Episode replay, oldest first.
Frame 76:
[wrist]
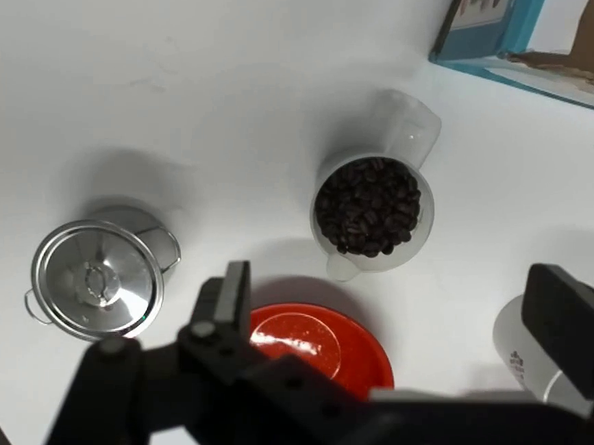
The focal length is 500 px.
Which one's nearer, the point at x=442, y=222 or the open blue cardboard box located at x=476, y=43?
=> Pretty sure it's the open blue cardboard box located at x=476, y=43.
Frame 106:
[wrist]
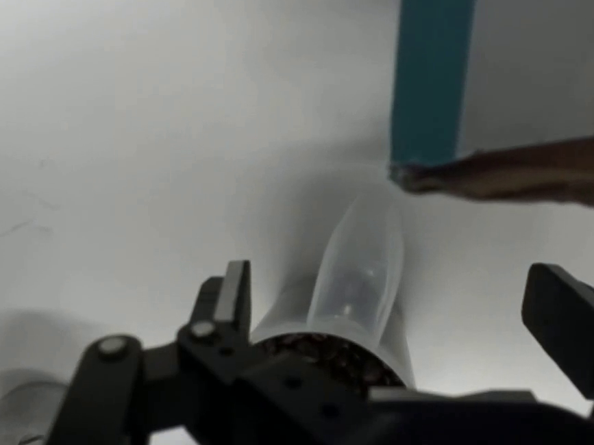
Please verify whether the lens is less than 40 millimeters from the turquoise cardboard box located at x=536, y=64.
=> no
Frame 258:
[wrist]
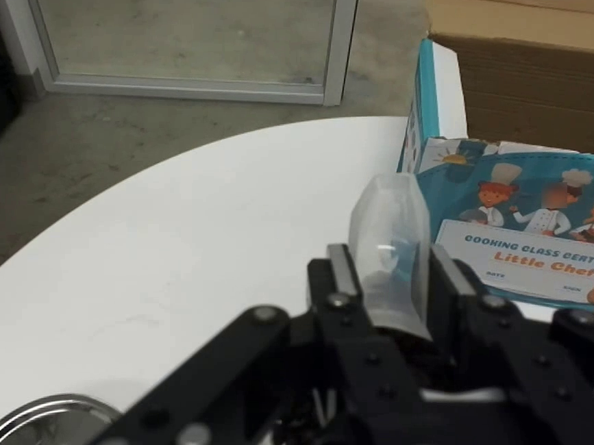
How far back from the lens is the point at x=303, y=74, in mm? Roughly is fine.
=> Maybe 1890 millimeters.
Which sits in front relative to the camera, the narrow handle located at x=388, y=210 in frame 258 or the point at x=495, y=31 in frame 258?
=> The narrow handle located at x=388, y=210 in frame 258 is closest.
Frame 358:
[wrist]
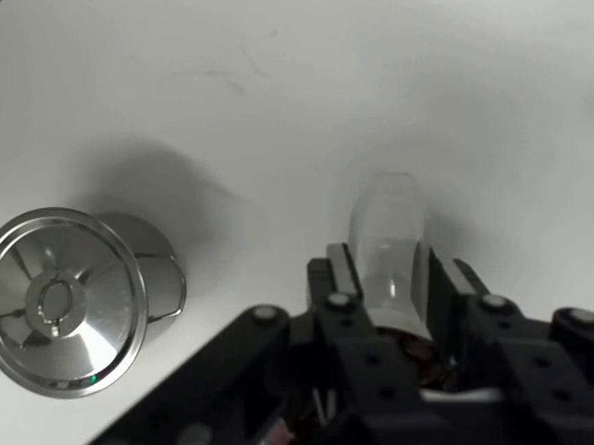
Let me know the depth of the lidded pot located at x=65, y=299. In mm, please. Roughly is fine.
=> I'd estimate 255 millimeters.
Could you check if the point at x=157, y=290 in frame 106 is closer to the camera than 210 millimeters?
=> no
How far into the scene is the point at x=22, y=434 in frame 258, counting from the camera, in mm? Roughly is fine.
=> 280 millimeters, roughly.
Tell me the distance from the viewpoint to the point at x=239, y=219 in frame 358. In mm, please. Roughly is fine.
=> About 311 millimeters from the camera.
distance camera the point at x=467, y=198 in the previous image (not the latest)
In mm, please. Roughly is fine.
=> Around 379 millimeters.
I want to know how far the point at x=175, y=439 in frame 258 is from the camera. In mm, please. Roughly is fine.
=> It's roughly 84 millimeters from the lens.
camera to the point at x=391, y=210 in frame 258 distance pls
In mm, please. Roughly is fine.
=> It's roughly 175 millimeters from the lens.
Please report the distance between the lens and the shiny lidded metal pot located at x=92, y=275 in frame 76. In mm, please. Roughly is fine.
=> 368 millimeters from the camera.
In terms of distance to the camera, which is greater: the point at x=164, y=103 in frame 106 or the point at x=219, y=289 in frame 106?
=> The farther one is the point at x=164, y=103 in frame 106.
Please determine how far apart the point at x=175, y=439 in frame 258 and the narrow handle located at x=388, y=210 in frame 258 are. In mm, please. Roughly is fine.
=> 113 millimeters or so.
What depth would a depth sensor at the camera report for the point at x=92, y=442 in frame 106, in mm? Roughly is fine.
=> 83 millimeters or so.
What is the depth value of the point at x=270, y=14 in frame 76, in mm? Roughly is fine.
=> Looks like 380 millimeters.
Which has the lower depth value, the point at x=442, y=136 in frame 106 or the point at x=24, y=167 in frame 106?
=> The closer one is the point at x=442, y=136 in frame 106.
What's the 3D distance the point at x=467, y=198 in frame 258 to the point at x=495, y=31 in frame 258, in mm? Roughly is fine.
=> Somewhere around 181 millimeters.
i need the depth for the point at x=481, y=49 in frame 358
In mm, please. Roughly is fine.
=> That's 283 millimeters.
